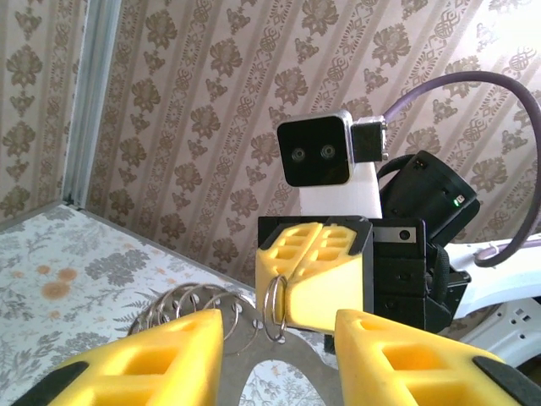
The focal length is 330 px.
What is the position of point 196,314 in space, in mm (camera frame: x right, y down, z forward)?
(-20, 29, 86)

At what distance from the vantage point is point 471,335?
1.430 feet

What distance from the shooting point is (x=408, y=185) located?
0.251 metres

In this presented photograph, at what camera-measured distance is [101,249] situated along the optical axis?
67.3 centimetres

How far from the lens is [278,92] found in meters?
0.654

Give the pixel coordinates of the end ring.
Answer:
(278, 309)

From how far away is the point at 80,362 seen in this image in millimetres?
65

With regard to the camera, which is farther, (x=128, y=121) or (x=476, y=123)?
(x=128, y=121)

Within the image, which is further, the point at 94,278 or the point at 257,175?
the point at 257,175

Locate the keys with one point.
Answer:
[191,300]

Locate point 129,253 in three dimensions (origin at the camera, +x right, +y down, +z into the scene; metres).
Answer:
(-0.304, 0.105, 0.695)

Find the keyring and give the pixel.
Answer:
(268, 325)

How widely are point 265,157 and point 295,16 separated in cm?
27.3

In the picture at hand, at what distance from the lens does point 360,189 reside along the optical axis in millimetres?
200

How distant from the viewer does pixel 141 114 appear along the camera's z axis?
72.2 cm

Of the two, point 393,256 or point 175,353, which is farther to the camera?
point 393,256

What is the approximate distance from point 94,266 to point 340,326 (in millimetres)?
652

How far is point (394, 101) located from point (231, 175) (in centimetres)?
36.6

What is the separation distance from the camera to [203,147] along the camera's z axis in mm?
722

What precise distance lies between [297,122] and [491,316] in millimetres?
417
